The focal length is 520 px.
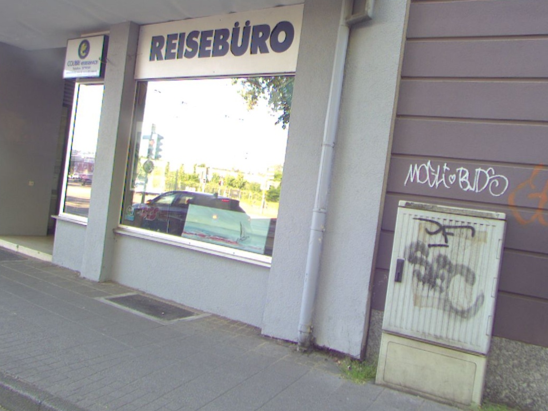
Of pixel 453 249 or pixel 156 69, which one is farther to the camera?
pixel 156 69

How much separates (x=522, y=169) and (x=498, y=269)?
2.59 feet

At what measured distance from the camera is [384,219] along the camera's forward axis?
172 inches

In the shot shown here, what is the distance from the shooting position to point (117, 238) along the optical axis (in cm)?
653

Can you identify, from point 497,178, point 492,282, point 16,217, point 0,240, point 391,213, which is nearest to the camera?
point 492,282

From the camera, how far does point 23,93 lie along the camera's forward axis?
346 inches

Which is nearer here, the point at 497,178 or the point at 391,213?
the point at 497,178

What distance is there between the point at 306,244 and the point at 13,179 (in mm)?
6297

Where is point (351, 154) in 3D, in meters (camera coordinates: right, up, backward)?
(0.67, 0.42, -4.49)

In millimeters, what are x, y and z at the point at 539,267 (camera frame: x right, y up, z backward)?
(1947, -435, -3825)

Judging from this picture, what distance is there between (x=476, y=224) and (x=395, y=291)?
2.49 feet

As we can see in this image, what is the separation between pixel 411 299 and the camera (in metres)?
3.91

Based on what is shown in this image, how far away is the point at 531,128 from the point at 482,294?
4.11ft

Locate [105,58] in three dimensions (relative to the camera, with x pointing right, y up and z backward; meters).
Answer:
(-2.18, 1.84, -6.73)

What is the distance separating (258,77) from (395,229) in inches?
86.9

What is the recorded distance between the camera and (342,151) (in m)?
4.54

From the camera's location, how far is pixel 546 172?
3.85 m

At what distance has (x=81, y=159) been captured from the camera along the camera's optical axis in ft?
23.6

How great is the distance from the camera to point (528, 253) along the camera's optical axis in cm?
387

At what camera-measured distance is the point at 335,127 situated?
14.8 feet

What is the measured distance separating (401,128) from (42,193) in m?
7.19

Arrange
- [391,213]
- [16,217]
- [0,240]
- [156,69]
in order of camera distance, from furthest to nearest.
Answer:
[16,217] > [0,240] > [156,69] > [391,213]

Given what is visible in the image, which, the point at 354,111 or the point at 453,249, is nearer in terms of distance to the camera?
the point at 453,249
